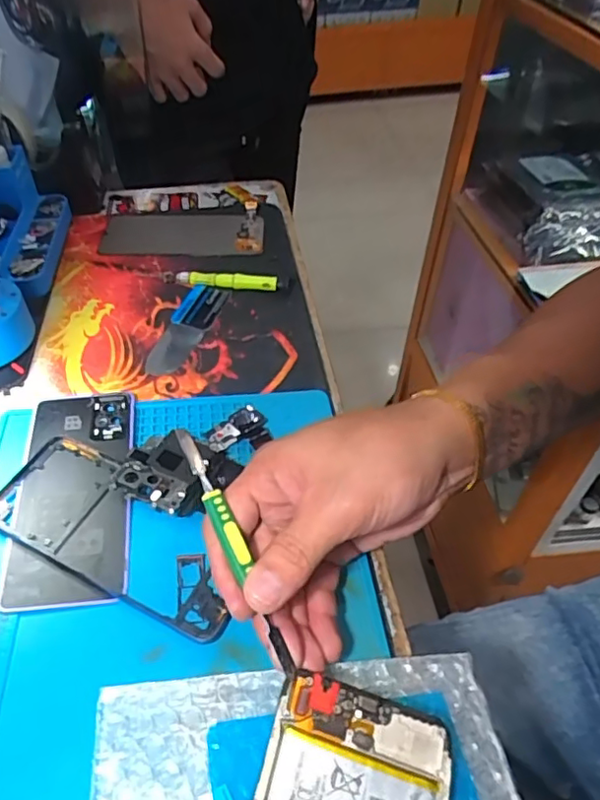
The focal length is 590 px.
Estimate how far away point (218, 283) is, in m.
0.51
